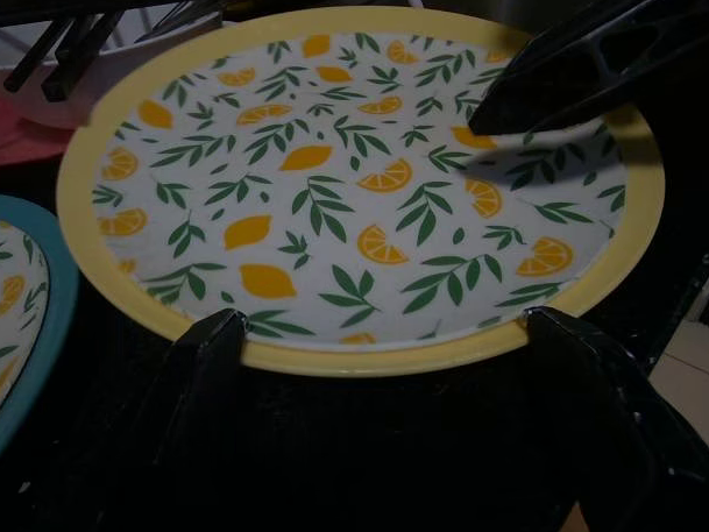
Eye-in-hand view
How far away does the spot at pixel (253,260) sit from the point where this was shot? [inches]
5.5 in
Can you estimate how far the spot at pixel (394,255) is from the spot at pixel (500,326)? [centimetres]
4.1 cm
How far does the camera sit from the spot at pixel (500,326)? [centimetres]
10.8 cm
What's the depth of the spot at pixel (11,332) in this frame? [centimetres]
13.8 cm
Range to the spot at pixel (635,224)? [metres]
0.131 m
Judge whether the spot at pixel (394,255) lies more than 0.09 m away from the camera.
yes
